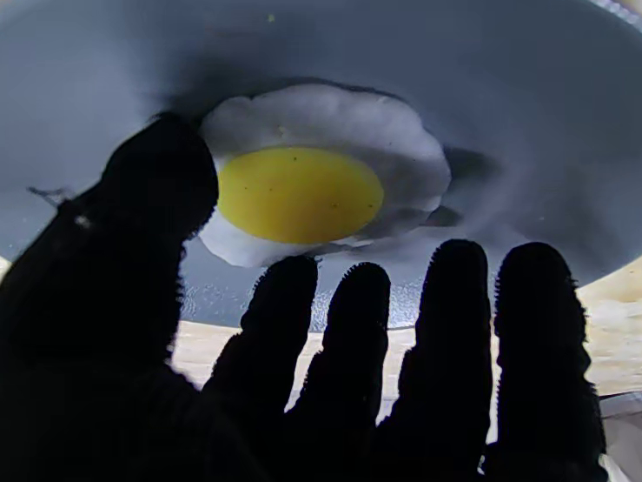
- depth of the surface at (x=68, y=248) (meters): 0.067
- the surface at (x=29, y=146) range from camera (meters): 0.095
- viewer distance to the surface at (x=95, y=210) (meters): 0.072
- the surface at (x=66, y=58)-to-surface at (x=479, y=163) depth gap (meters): 0.042
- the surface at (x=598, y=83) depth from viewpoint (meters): 0.083
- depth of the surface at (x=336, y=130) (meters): 0.102
